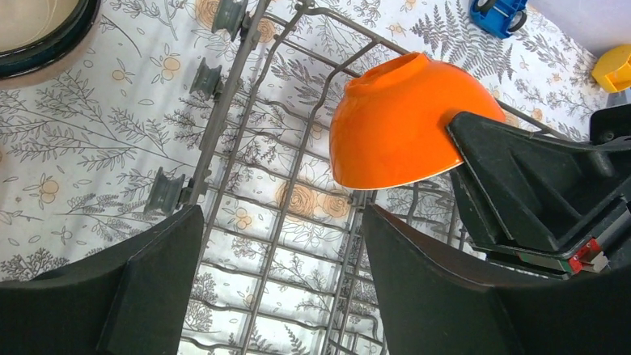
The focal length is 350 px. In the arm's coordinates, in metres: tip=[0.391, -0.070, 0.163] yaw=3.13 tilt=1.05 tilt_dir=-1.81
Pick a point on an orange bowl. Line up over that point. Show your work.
Orange bowl: pixel (394, 149)
Going straight down, the gripper lands at: (220, 209)
Error right in the image ~ 0.071 m
Error up in the image ~ 0.033 m
Image right, in the arm's axes = (cos(yaw), sin(yaw)) = (cos(3.13), sin(3.13)) = (-1.000, 0.012)
Image up, in the arm's axes = (-sin(yaw), cos(yaw)) = (-0.012, -1.000)
Move = error right * image right + error up * image up = 0.071 * (-1.000, 0.012) + 0.033 * (-0.012, -1.000) = (-0.071, -0.032) m
New position = tip + move = (0.391, -0.070) + (-0.071, -0.032) = (0.320, -0.102) m
Length of the move = sqrt((-0.071)**2 + (-0.032)**2) = 0.078 m
Lined up before moving (within 0.02 m)? 0.078 >= 0.02, so no
